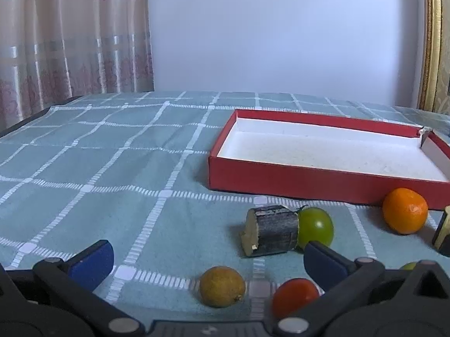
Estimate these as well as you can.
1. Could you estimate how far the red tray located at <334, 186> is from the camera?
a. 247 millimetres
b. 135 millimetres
a
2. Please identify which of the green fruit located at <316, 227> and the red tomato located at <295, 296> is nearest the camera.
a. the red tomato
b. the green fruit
a
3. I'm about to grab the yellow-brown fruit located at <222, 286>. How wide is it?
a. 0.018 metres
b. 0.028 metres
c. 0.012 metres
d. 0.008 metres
b
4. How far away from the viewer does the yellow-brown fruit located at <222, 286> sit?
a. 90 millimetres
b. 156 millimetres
b
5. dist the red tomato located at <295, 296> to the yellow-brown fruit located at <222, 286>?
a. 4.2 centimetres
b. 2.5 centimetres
a
